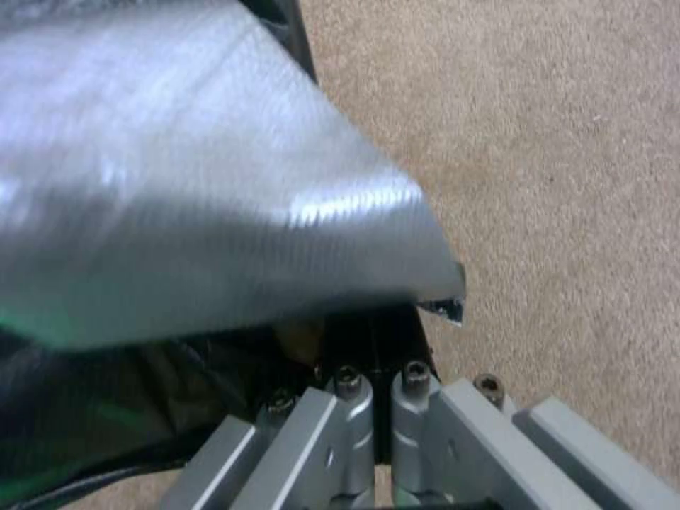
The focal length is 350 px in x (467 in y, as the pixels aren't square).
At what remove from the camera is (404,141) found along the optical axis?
0.368 metres

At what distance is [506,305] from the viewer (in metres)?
0.321

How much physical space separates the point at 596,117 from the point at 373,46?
24.2 cm

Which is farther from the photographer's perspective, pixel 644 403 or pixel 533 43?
pixel 533 43

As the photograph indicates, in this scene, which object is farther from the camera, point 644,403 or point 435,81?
point 435,81

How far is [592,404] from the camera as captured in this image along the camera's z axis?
293 mm

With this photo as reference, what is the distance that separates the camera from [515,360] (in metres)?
0.310

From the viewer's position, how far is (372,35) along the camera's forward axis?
0.406 m

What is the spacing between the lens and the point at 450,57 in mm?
387

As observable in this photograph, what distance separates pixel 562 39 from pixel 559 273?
0.663 feet

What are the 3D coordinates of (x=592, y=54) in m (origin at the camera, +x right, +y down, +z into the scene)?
(0.269, -0.162, 0.369)

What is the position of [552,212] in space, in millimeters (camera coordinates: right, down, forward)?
(204, -31, 334)

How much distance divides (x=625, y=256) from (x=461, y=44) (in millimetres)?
232

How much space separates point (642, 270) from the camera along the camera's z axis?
313mm

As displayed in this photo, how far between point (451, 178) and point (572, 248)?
122 mm

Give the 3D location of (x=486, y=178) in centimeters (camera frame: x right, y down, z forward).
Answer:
(14.6, -5.8, 34.9)

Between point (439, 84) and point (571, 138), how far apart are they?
139 mm

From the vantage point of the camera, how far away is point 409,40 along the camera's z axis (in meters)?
0.399

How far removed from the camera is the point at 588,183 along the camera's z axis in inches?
13.27

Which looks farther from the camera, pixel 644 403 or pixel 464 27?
pixel 464 27

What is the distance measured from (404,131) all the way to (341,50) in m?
0.111
